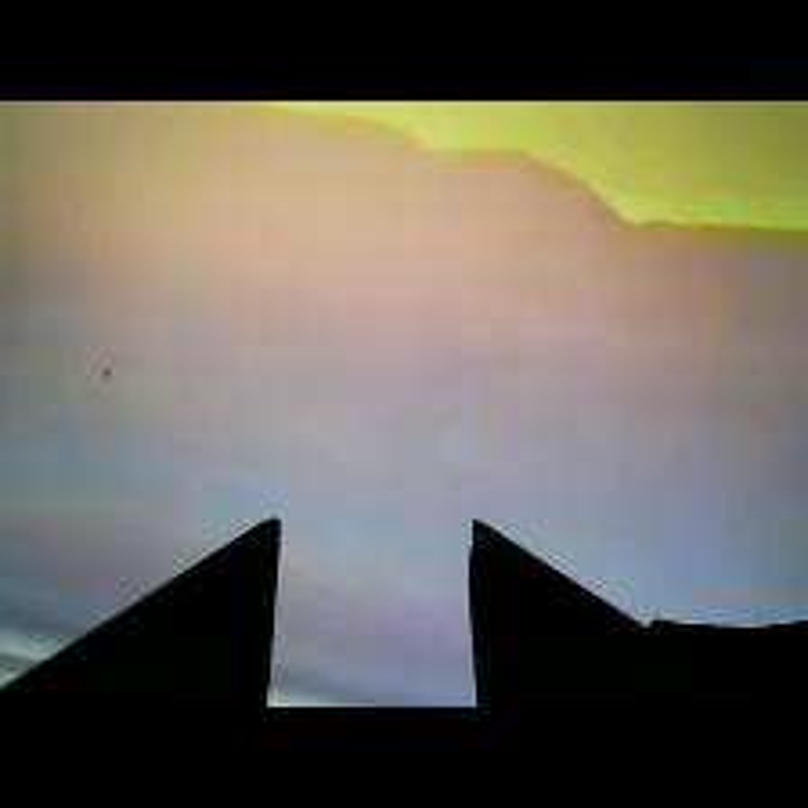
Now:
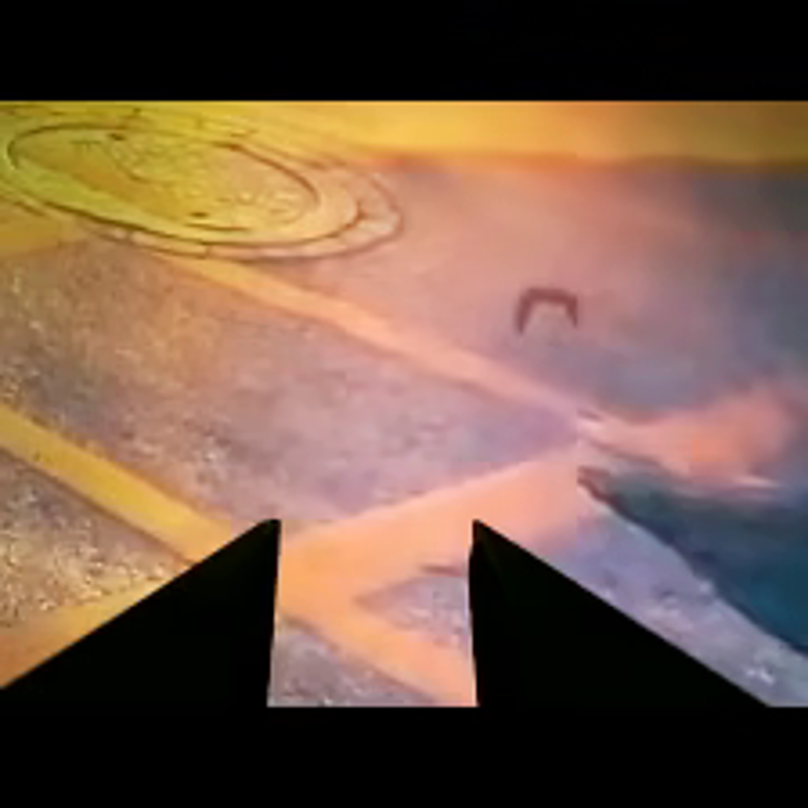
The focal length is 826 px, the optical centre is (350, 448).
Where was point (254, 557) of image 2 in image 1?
on the gripper
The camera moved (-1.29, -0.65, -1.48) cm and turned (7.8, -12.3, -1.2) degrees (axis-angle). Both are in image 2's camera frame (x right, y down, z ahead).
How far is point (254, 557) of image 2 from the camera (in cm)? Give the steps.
Same point in image 1: it moves with the camera, so can't triangulate
Estimated depth ≈ 14.4 cm
